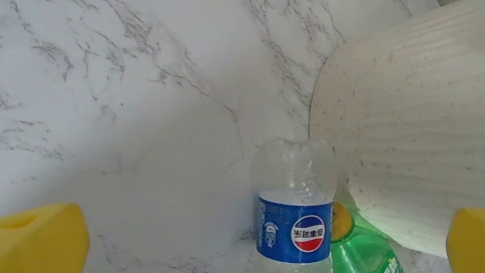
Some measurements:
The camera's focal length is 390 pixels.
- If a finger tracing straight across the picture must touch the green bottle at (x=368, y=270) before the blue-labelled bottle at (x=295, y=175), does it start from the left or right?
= right
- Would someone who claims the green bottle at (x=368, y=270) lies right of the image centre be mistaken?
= no
